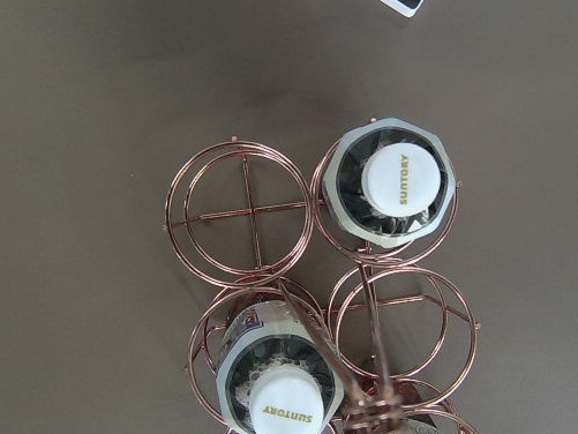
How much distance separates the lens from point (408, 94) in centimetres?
43.0

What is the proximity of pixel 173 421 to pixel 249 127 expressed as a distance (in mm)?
244

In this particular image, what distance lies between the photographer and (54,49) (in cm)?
42.8

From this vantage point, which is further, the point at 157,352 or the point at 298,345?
the point at 157,352

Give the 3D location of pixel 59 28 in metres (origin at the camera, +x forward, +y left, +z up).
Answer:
(0.427, 0.178, 0.147)

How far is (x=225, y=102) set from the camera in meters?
0.43

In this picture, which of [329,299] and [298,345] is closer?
[298,345]

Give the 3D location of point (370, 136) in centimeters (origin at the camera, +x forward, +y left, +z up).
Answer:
(25.2, -3.9, 3.8)

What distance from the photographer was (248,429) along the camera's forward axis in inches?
10.09

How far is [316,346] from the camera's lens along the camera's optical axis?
0.25 m

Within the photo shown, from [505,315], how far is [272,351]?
10.34 inches

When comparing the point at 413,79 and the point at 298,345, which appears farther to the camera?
the point at 413,79

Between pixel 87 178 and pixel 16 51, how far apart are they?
11.2 cm

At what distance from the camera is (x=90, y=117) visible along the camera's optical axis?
0.43m

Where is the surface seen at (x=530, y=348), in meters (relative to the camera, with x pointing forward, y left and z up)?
(0.436, -0.200, -0.109)

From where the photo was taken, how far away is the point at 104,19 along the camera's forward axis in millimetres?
427

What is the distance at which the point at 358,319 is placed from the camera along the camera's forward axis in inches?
17.09

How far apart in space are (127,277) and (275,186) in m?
0.14

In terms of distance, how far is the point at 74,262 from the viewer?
0.43 m

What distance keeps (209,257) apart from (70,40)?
200mm

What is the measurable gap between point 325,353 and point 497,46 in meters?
0.32
